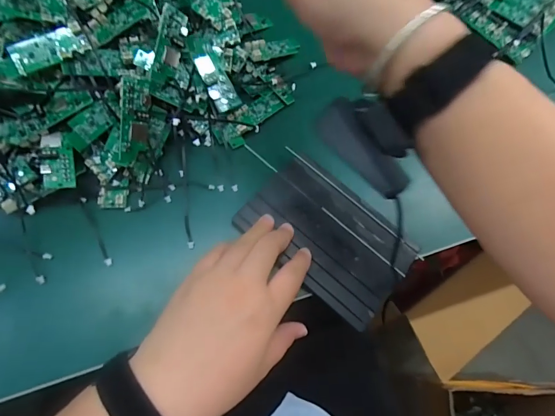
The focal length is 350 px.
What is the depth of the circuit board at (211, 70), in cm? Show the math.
Edge pixels: (192, 36), (230, 110)
Physical span: about 7.9 cm
Span in the image = sqrt((230 - 192)^2 + (110 - 36)^2) = 83 px
Distance = focal length * physical span / span in the image = 350 * 7.9 / 83 = 33.3 cm
